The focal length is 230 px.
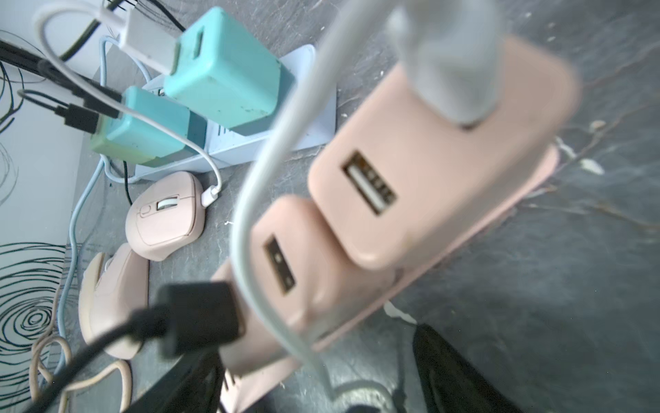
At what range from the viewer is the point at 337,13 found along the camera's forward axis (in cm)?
15.1

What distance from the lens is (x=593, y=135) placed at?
78 millimetres

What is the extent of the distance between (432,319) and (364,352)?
0.118 feet

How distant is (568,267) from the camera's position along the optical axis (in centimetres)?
7.7

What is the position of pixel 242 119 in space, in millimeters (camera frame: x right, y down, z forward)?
(-40, -40, 115)

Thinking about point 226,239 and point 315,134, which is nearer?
point 315,134

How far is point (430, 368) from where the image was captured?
0.280 feet

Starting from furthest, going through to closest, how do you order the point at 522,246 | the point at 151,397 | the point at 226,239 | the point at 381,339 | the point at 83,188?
the point at 83,188, the point at 226,239, the point at 381,339, the point at 522,246, the point at 151,397

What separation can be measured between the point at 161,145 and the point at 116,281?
0.535 ft

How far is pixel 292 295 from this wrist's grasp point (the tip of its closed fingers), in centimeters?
5.9

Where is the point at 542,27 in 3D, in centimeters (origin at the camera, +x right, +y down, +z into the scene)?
(8.6, -6.4, 8.9)

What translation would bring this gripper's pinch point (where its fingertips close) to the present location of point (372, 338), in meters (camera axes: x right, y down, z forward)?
(0.023, 0.008, 0.014)

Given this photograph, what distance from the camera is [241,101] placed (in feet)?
0.330

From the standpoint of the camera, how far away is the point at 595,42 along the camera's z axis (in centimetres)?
8.1

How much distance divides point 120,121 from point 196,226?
0.275 ft

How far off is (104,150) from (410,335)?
0.745 ft

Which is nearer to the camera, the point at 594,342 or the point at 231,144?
the point at 594,342

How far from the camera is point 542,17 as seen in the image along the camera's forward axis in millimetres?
90

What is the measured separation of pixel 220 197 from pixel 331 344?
0.138m

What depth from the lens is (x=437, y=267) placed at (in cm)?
9.8

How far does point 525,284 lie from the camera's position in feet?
0.269

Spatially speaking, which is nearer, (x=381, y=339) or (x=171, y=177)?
(x=381, y=339)

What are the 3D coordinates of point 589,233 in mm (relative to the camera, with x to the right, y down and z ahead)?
(87, 9, 75)

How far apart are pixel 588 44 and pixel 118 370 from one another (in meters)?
0.431

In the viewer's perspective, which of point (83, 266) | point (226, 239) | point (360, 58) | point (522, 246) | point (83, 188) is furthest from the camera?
point (83, 188)

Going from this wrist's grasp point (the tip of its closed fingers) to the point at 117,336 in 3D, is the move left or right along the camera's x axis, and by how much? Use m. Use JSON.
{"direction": "left", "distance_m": 0.035}

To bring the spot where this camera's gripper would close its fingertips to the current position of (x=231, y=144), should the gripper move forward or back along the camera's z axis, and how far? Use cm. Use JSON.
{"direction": "forward", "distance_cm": 5.2}
